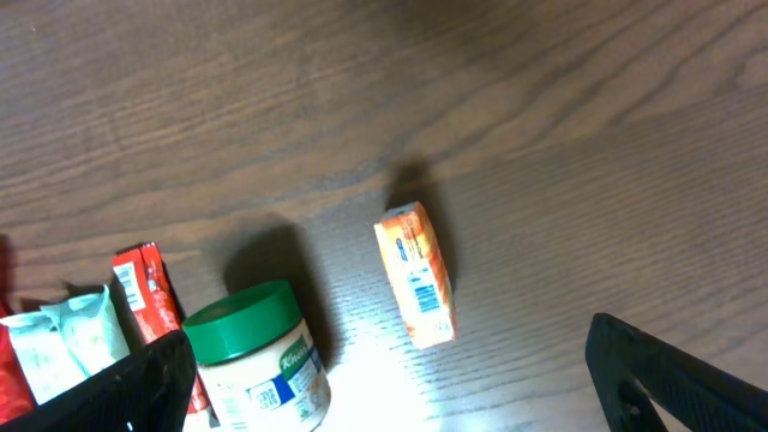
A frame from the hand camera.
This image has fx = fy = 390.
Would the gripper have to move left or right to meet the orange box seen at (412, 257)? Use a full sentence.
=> With the gripper as reference, the orange box seen at (412, 257) sits to the right.
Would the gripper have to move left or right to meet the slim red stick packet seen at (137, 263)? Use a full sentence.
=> With the gripper as reference, the slim red stick packet seen at (137, 263) sits to the left.
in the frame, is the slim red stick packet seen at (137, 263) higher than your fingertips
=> Yes.
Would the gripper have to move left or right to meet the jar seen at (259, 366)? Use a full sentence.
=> With the gripper as reference, the jar seen at (259, 366) sits to the left.
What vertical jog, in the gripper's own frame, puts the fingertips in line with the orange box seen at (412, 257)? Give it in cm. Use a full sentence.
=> The up/down move of the end effector in its own frame that lines it up with the orange box seen at (412, 257) is 3.6 cm down.
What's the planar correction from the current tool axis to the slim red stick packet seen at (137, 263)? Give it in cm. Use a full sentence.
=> To line the gripper up with the slim red stick packet seen at (137, 263) in its own frame, it should move 17.0 cm left and 7.1 cm down.
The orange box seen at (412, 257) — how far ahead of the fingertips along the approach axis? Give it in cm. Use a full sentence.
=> The approach depth from the fingertips to the orange box seen at (412, 257) is about 10.7 cm.
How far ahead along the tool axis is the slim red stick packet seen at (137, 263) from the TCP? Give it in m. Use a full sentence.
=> Projected onto the approach axis, the distance from the fingertips to the slim red stick packet seen at (137, 263) comes to 0.157 m.
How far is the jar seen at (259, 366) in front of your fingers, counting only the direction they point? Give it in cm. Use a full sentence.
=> Along the tool axis, the jar seen at (259, 366) sits beyond the tool tip by 8.4 cm.
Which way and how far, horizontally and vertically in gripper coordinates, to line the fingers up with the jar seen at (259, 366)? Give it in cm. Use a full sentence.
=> The sideways and vertical offset from the gripper's axis to the jar seen at (259, 366) is 6.5 cm left and 9.0 cm down.
